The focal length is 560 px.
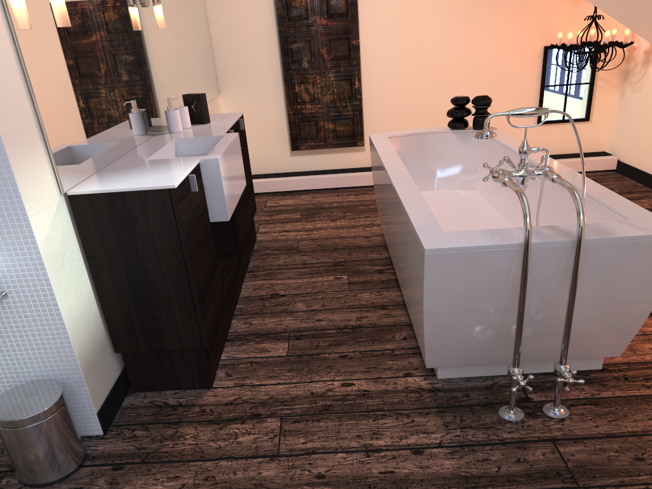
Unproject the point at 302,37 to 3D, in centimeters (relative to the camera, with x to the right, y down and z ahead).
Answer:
(-19, -188, 462)

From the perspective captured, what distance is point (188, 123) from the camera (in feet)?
9.99

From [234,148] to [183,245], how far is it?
84 centimetres

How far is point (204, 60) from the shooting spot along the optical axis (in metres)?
4.32

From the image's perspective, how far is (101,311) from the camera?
2.11 metres

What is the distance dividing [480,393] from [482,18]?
3.61 meters

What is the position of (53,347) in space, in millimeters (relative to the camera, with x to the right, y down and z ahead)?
(-904, 266, 1870)

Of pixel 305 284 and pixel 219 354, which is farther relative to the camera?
pixel 305 284

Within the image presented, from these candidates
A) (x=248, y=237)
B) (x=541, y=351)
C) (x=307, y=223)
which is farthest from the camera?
(x=307, y=223)

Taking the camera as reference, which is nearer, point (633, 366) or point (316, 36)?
point (633, 366)

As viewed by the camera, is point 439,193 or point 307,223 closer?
point 439,193

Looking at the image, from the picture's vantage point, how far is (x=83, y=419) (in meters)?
2.02

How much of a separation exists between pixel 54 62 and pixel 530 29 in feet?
13.2

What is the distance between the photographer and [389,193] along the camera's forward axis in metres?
2.63

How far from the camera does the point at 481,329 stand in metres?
1.97

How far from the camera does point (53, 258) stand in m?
1.78

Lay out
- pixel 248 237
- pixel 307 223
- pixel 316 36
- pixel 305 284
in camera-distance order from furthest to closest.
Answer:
pixel 316 36 → pixel 307 223 → pixel 248 237 → pixel 305 284

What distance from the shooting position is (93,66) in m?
2.20

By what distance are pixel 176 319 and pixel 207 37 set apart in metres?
3.16

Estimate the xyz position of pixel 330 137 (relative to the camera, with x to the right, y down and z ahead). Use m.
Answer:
(0.04, -1.14, 4.94)

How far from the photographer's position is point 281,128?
4.96 meters

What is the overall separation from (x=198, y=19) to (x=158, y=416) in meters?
3.21

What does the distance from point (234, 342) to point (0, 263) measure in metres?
1.11
